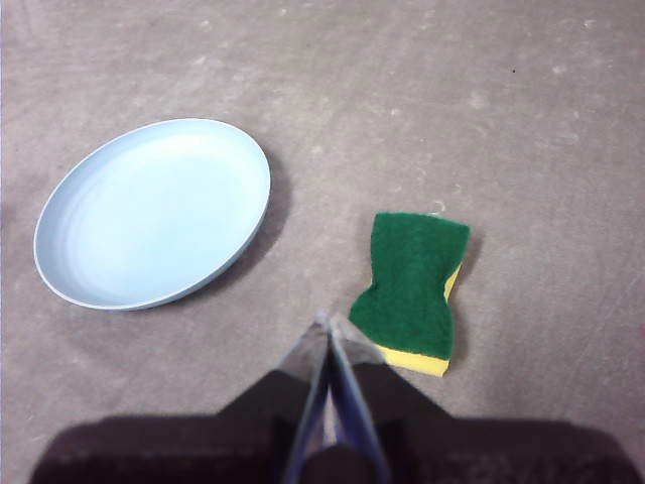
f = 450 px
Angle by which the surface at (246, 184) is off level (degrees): 26
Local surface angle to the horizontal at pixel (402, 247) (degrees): 16
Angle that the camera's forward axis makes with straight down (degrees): 36
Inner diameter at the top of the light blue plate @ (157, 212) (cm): 19.1
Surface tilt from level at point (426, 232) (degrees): 10
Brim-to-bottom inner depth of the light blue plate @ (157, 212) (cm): 2.1
